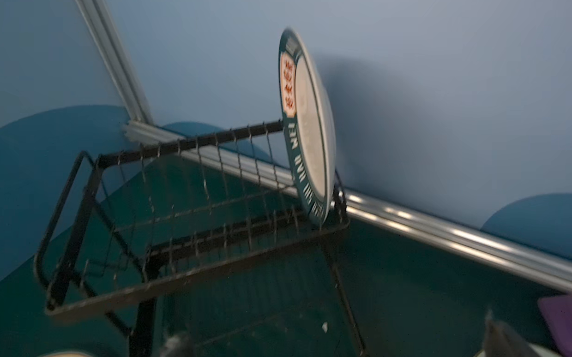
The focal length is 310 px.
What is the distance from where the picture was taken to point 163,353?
3.41 inches

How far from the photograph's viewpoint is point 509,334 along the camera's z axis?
0.261ft

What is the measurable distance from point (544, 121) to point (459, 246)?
21.2 centimetres

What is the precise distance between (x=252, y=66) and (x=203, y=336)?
41.4 centimetres

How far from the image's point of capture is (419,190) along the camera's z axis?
504 millimetres

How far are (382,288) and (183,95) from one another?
0.545 meters

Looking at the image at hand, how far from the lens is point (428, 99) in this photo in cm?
40.8

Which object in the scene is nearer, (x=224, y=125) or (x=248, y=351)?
(x=248, y=351)

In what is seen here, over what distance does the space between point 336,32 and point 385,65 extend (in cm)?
8.1

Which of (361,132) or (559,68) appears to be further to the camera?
(361,132)

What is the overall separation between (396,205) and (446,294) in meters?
0.161

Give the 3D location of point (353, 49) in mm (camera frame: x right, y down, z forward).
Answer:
(98, -172, 427)

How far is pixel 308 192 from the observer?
0.378 metres

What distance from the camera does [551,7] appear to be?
0.279 meters

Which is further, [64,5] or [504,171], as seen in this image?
[64,5]

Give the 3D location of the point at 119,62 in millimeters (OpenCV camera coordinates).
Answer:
(-354, -239, 729)

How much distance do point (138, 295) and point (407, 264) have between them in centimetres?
42.1

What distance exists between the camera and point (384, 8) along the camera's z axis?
14.71 inches

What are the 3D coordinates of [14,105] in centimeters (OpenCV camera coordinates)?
(-47.4, -12.3, 62.8)

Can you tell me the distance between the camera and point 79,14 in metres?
0.661

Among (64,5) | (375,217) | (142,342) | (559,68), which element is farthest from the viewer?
(64,5)

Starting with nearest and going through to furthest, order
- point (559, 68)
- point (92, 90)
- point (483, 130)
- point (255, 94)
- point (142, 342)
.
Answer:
1. point (559, 68)
2. point (483, 130)
3. point (142, 342)
4. point (255, 94)
5. point (92, 90)

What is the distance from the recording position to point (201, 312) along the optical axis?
0.528 m
